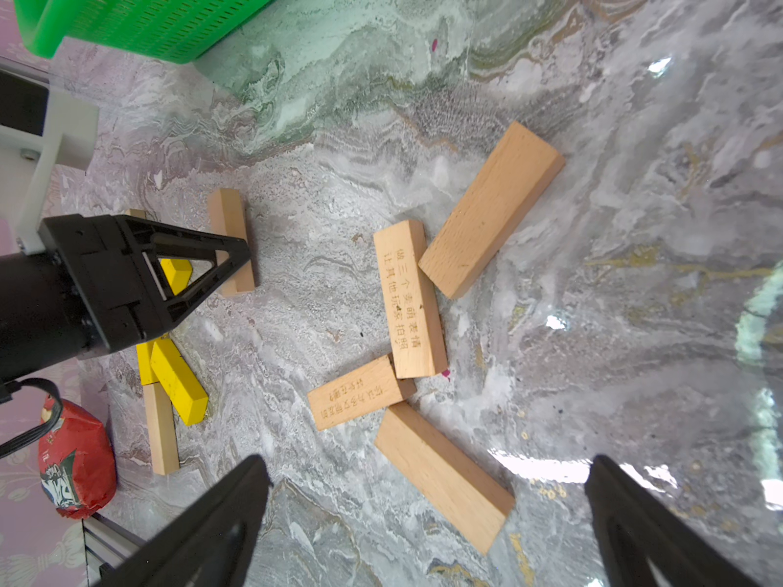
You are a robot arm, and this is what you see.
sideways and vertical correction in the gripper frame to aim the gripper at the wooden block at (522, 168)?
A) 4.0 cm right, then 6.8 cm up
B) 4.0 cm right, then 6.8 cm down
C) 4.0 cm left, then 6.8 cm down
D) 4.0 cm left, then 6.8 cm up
A) 4.0 cm right, then 6.8 cm up
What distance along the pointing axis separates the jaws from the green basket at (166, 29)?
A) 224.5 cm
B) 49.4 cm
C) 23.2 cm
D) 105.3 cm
C) 23.2 cm
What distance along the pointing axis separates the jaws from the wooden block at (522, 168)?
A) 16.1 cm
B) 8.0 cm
B) 8.0 cm
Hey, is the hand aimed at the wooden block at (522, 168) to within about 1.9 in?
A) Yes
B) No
B) No
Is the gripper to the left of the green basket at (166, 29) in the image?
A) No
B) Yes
A) No
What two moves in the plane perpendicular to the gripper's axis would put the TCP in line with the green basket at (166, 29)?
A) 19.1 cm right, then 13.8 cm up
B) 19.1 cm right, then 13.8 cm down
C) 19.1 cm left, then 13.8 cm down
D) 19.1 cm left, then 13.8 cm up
D) 19.1 cm left, then 13.8 cm up
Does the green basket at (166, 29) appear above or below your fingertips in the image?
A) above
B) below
A) above
